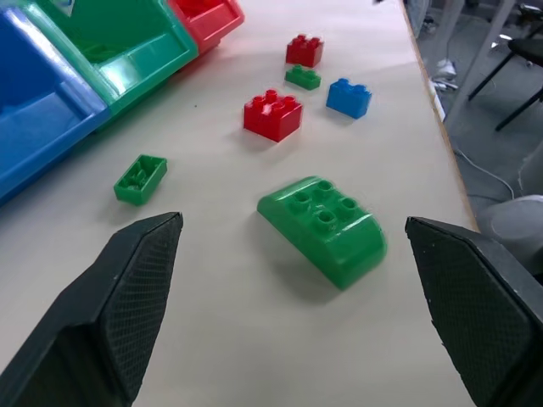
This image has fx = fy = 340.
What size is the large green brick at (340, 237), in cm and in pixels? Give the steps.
Actual size ≈ 5.8 cm
Edge pixels: (287, 187), (372, 268)
Size in the image = sqrt((372 - 287)^2 + (268 - 187)^2) = 117 px
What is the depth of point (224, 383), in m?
0.11
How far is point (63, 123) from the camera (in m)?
0.17
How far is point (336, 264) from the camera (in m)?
0.14
